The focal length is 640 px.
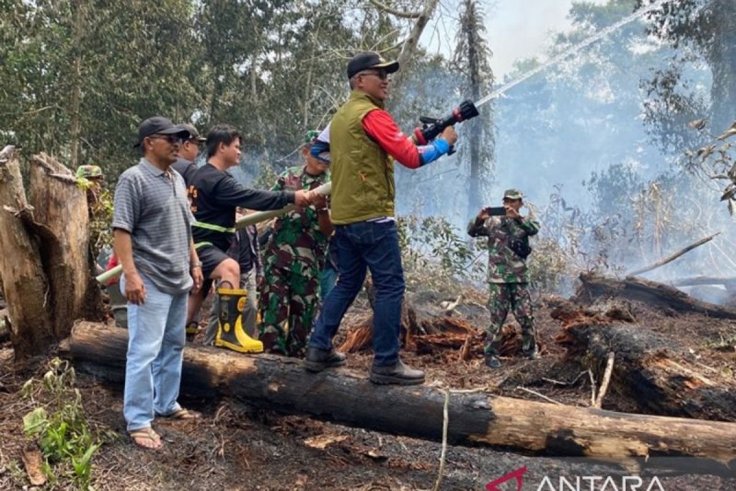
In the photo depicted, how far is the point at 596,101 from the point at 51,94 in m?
24.9

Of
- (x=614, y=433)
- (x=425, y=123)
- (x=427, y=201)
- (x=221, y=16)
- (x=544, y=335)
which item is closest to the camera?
(x=614, y=433)

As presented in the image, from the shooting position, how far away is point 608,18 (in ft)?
105

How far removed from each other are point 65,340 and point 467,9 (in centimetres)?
1489

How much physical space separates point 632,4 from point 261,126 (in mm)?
21381

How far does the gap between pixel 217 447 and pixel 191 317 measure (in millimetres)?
1323

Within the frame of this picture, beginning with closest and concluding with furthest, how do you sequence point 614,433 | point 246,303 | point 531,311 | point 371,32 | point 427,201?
point 614,433
point 246,303
point 531,311
point 371,32
point 427,201

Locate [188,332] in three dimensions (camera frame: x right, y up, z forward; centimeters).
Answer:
(-138, -67, 495)

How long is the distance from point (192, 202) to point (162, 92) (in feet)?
37.8

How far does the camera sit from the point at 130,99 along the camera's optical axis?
14844mm

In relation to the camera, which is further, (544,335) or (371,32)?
(371,32)

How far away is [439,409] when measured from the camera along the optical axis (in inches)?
143

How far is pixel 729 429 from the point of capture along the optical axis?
3268mm

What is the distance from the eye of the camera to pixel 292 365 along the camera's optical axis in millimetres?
4086

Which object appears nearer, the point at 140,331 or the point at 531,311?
the point at 140,331

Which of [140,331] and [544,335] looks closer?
[140,331]

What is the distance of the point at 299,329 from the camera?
490cm

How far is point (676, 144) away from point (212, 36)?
50.6ft

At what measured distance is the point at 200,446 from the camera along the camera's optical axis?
12.5 feet

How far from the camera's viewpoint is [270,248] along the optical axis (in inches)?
194

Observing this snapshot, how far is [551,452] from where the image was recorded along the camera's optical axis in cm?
344

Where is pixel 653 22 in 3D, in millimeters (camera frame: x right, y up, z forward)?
(9116, 7118, 20578)

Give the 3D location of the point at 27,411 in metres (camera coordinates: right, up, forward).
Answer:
(-2.12, -1.03, 4.02)
